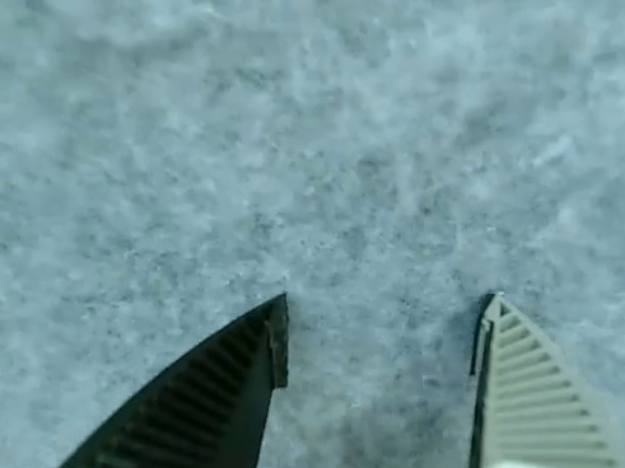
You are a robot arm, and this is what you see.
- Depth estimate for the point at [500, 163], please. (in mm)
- 108 millimeters
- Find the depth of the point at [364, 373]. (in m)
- 0.126 meters
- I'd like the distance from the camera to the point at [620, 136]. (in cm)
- 10.6 centimeters
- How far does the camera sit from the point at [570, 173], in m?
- 0.108 meters
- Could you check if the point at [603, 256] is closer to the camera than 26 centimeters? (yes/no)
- yes
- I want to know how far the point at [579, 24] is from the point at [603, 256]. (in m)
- 0.045 meters
